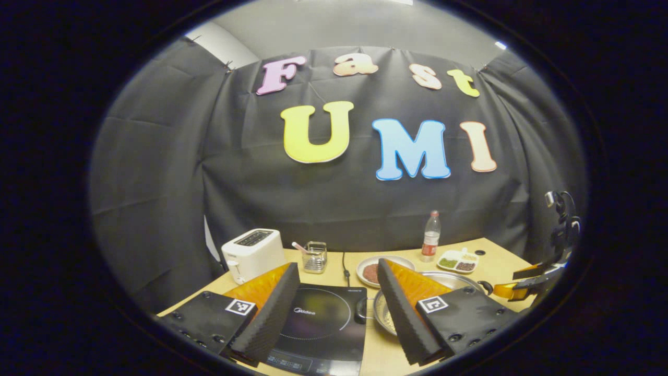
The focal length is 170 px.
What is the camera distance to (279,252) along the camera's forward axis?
0.56 meters

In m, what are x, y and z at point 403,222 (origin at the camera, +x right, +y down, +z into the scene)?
(0.315, 0.166, 0.704)

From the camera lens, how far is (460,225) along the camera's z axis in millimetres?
655

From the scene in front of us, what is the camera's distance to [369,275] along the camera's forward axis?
1.627 feet

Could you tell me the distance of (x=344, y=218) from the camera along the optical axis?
0.73 metres

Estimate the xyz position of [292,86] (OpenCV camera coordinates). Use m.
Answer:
(-0.234, -0.655, 0.741)

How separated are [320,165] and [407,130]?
1.511 ft

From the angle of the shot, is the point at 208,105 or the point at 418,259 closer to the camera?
the point at 418,259

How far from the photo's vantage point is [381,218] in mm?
716

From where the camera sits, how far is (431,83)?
663 millimetres

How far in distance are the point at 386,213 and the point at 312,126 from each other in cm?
57.9

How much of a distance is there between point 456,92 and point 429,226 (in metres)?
0.93

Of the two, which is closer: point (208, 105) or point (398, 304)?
point (398, 304)

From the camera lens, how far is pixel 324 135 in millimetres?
743

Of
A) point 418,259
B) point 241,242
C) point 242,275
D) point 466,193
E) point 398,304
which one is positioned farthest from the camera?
point 466,193

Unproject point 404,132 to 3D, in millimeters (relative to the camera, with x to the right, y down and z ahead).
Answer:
(328, -312, 696)

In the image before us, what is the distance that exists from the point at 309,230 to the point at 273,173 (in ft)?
1.13

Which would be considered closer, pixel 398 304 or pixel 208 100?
pixel 398 304

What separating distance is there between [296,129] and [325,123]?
0.464ft

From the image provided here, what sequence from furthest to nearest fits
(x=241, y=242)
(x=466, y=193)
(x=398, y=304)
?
(x=466, y=193) > (x=241, y=242) > (x=398, y=304)

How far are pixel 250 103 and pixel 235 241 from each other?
0.84 meters

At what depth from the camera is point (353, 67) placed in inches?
28.29

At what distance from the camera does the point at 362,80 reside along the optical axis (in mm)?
707
